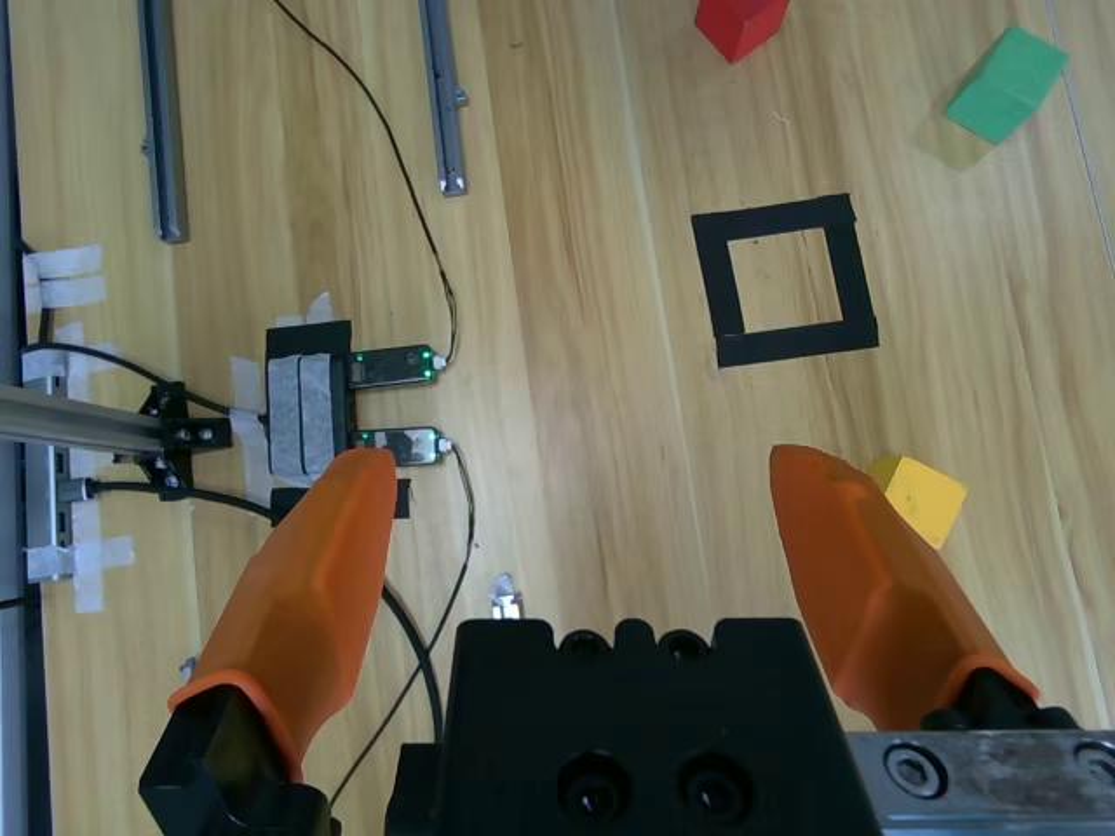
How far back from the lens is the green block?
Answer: Its depth is about 402 millimetres.
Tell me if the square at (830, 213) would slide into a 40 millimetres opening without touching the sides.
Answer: No
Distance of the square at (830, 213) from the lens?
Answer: I'd estimate 438 millimetres.
